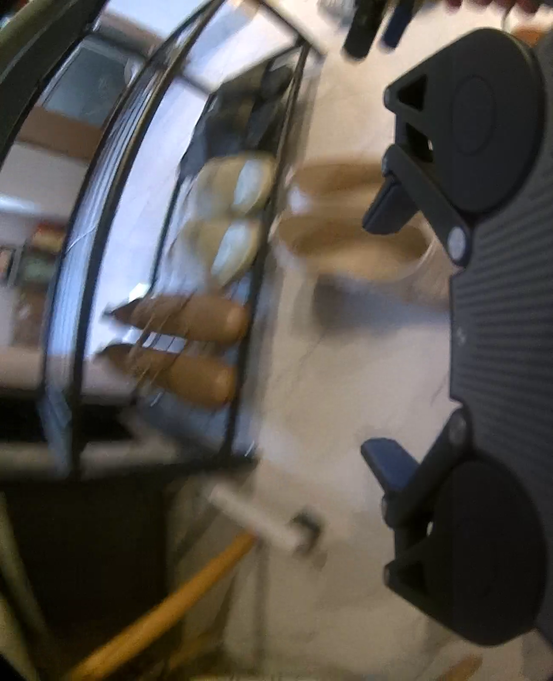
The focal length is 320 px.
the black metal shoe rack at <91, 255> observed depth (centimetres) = 23.9
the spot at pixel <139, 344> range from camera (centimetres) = 39.9
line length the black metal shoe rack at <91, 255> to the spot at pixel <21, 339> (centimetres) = 256.2
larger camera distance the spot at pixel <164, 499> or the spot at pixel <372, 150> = spot at pixel <164, 499>
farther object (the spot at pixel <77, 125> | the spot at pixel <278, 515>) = spot at pixel <77, 125>
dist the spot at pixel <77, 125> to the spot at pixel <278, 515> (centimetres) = 287.7
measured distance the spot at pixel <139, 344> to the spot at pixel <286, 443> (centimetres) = 23.9
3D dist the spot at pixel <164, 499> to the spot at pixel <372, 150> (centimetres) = 75.1
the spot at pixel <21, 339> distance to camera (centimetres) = 186.5
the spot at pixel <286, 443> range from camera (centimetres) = 40.3
